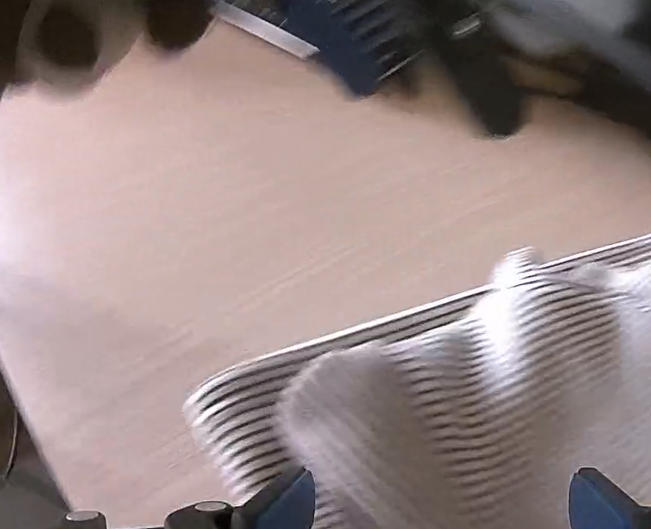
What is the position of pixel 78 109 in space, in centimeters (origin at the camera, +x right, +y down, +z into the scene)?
(-16.3, -10.4, 34.6)

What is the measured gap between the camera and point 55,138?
1.048 ft

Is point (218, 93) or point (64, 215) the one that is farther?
point (218, 93)

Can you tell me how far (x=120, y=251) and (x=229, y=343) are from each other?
7.5 centimetres

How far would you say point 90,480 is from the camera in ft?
0.57

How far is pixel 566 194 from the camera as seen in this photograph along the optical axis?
351 mm

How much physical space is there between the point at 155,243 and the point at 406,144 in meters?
0.17

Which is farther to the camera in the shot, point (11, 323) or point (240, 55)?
point (240, 55)

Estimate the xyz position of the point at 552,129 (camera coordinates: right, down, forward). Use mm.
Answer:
(173, -111, 423)

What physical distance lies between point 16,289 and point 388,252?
174 mm

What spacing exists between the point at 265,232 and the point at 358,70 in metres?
0.11

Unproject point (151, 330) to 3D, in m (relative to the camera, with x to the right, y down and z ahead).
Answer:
(-0.071, 0.025, 0.227)

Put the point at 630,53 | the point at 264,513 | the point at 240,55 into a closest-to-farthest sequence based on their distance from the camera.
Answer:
1. the point at 264,513
2. the point at 630,53
3. the point at 240,55

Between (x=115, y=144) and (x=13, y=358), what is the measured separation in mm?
158

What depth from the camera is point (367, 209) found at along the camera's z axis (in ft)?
0.98

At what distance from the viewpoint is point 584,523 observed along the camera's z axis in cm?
10.5

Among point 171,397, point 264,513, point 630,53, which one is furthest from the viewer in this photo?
point 630,53

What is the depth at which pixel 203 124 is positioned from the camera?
0.34 m

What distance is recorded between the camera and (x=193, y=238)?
0.27 m

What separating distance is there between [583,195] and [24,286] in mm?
331

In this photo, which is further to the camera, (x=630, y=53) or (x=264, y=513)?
(x=630, y=53)

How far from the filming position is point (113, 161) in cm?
30.9

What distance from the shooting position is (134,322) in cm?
22.9
